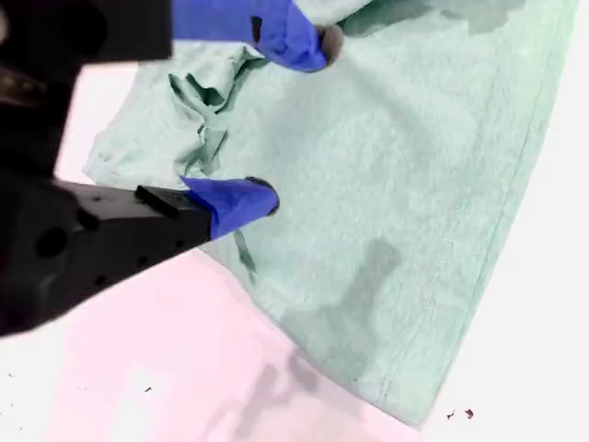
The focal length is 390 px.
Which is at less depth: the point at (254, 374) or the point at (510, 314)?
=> the point at (510, 314)
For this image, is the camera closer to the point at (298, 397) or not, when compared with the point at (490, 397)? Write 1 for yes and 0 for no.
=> 0
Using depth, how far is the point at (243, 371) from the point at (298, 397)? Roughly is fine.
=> 4 centimetres
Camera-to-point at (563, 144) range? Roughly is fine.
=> 14 centimetres
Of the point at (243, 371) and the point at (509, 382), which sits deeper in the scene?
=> the point at (243, 371)
